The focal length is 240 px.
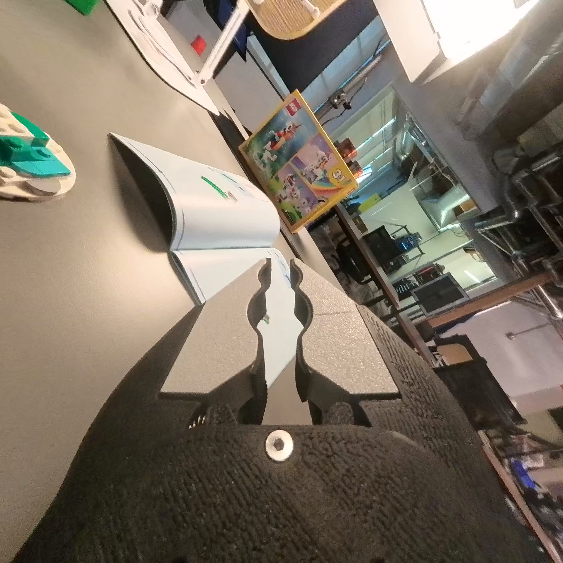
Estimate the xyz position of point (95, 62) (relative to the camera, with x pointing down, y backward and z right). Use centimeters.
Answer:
(-21.1, -22.8, -17.9)

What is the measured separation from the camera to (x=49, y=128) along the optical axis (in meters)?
0.150

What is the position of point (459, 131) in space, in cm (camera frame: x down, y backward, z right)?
(-251.2, -396.4, 299.5)

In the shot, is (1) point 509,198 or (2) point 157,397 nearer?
(2) point 157,397

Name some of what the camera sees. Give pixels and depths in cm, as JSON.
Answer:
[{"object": "open instruction booklet", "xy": [213, 207], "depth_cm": 20.3}]

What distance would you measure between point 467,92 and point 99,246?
16.407 feet

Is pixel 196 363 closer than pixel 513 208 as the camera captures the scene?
Yes

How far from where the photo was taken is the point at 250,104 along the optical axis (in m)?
3.548

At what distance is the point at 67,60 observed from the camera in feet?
0.645

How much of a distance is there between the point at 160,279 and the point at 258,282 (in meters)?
0.085

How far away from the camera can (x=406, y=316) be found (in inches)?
91.37

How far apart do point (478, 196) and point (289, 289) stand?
5133 millimetres

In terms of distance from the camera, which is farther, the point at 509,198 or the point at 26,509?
the point at 509,198

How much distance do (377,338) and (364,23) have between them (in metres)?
2.532

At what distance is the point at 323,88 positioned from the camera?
4141 mm

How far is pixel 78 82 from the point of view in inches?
7.65

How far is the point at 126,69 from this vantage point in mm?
271

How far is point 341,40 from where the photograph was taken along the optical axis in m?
1.721
